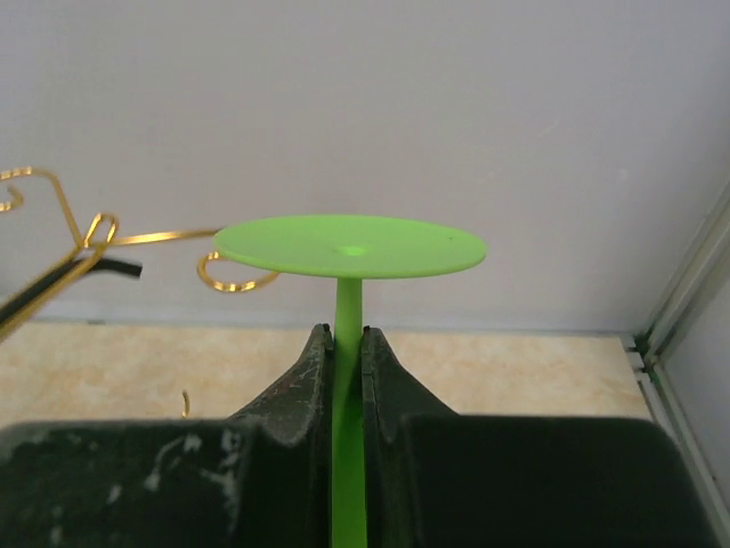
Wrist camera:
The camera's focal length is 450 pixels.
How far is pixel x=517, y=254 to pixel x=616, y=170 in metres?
0.129
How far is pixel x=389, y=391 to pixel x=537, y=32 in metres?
0.358
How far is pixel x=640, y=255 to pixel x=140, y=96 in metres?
0.537
